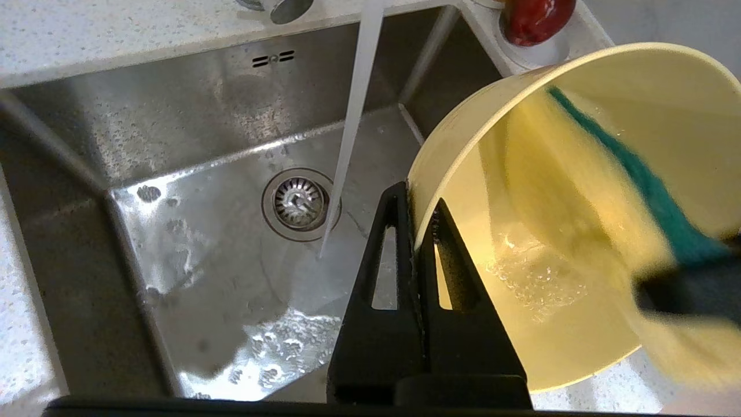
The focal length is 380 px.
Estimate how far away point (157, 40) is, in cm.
36.9
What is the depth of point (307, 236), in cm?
55.7
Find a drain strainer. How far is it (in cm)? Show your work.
Location: (294, 194)
Edge pixels: (289, 239), (300, 168)
Span in the image = sqrt((300 - 289)^2 + (239 - 168)^2) = 72 px
True span ≈ 11.2 cm
Distance = focal length * true span / span in the image = 380 * 11.2 / 72 = 59.1 cm
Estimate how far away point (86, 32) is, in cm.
35.8
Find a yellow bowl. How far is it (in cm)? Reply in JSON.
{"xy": [662, 91], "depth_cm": 12.8}
